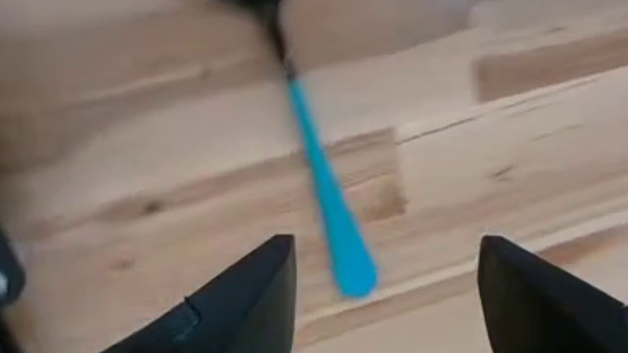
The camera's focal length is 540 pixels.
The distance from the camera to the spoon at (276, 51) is 21.9 cm.
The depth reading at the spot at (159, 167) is 22.9 cm.
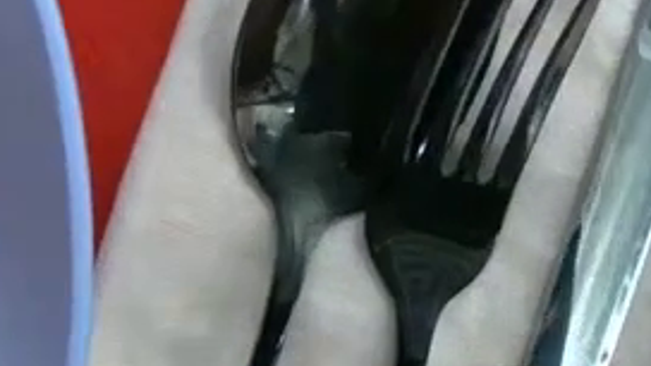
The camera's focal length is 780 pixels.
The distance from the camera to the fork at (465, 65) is 13.6 cm.
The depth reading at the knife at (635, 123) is 14.1 cm.
